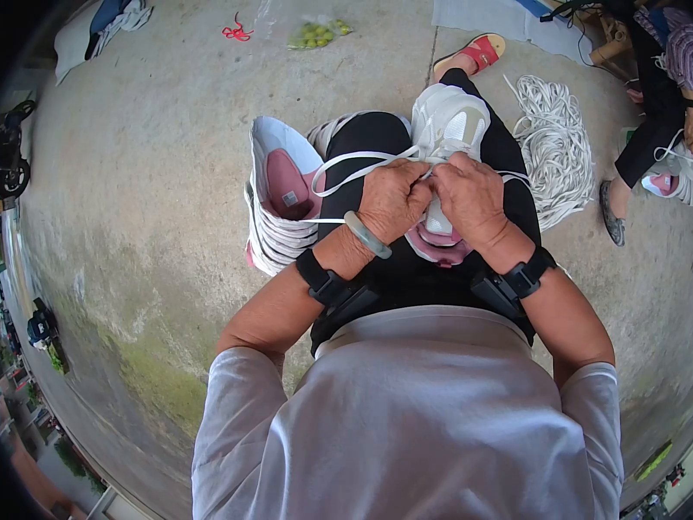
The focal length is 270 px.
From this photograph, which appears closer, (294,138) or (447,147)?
(447,147)

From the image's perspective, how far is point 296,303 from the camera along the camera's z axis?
266 millimetres

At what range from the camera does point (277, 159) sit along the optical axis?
1.613ft

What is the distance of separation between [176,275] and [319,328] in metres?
0.86

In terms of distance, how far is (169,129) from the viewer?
76.4 cm

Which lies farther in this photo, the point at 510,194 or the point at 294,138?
the point at 294,138

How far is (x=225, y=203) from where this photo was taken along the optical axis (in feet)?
2.64

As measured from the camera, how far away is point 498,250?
0.817 feet

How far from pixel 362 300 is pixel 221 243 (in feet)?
2.32

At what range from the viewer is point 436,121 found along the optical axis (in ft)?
1.02

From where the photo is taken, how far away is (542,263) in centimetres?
22.1

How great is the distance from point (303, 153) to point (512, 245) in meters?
0.42

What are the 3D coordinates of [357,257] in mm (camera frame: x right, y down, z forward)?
(11, -3, 270)

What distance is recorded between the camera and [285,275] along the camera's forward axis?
277 millimetres

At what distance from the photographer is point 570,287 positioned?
0.20 m

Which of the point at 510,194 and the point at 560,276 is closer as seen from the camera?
the point at 560,276

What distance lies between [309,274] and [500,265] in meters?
0.20

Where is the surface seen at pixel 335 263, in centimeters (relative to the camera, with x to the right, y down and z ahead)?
(-1.1, 0.3, 26.8)

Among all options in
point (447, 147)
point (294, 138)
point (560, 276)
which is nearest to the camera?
point (560, 276)

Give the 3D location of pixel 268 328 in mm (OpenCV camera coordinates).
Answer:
(-83, 70, 262)

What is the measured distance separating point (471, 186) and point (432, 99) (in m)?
0.19

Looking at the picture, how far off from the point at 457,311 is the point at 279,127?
17.75 inches

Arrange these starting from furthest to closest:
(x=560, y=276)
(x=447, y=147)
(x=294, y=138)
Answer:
1. (x=294, y=138)
2. (x=447, y=147)
3. (x=560, y=276)
